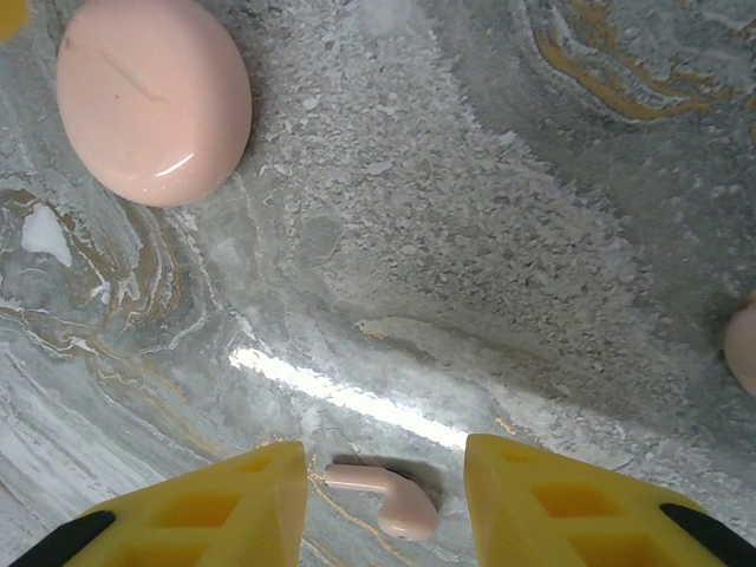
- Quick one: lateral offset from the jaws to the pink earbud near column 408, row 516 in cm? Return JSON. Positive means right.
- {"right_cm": 0.6}
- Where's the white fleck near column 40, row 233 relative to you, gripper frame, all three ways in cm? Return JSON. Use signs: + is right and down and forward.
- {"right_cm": -11.1, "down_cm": -2.4, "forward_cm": 7.2}
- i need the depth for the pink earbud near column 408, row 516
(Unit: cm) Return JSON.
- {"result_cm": 11.5}
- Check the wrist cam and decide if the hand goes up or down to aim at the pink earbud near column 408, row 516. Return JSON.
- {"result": "down"}
